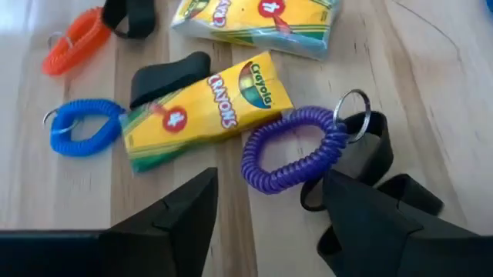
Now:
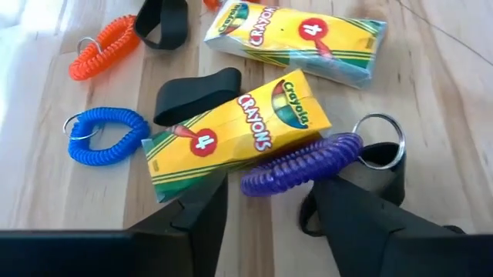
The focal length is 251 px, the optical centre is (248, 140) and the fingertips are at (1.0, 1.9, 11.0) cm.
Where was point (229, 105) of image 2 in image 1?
[200, 84]
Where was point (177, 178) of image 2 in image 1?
[151, 153]
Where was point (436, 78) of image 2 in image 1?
[387, 44]
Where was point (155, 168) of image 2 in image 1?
[130, 142]
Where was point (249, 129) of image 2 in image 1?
[216, 108]
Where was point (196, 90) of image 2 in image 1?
[167, 75]
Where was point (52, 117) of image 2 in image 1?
[31, 114]
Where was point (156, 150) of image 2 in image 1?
[132, 126]
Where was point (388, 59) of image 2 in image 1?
[343, 29]
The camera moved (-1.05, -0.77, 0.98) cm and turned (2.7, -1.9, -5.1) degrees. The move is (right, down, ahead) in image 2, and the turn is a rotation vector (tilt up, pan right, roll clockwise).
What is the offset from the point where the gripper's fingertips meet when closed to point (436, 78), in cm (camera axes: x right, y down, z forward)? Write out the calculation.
Same point in image 1: (387, 44)
Lens distortion: small
Without the rotation = (387, 44) rotated by (-2.7, 1.9, 5.1) degrees = (403, 69)
Disparity in x = 403 - 436 = -33 px
Pixels from centre = 403 - 248 = 155 px
Depth = (focal length × move right - pixels from centre × move ahead) / disparity = (251 × (-1.05) - 155 × 0.98) / (-33) = (-263.55 - 151.9) / (-33) = -415.45 / (-33) = 12.6 cm
Right of the camera ≈ 9.6 cm
Down from the camera ≈ -3.2 cm
From the fingertips = (right, down, depth) - fingertips = (9.6, -3.2, 12.6) - (1.0, 1.9, 11.0) = (8.6, -5.1, 1.6) cm
Would the fingertips close on that exact spot? no
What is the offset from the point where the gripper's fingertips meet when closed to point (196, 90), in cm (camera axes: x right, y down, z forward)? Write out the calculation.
Same point in image 1: (167, 75)
Lens distortion: small
Without the rotation = (167, 75) rotated by (-2.7, 1.9, 5.1) degrees = (182, 82)
Disparity in x = 182 - 196 = -14 px
Pixels from centre = 182 - 248 = -66 px
Depth = (focal length × move right - pixels from centre × move ahead) / disparity = (251 × (-1.05) - (-66) × 0.98) / (-14) = (-263.55 - (-64.68)) / (-14) = -198.87 / (-14) = 14.2 cm
Right of the camera = (x - centre x) × depth / focal length = (196 - 248) × 14.2 / 251 = -2.9 cm
Down from the camera = (y - centre y) × depth / focal length = (90 - 140) × 14.2 / 251 = -2.8 cm
From the fingertips = (right, down, depth) - fingertips = (-2.9, -2.8, 14.2) - (1.0, 1.9, 11.0) = (-3.9, -4.7, 3.2) cm
Would the fingertips close on that exact spot? no
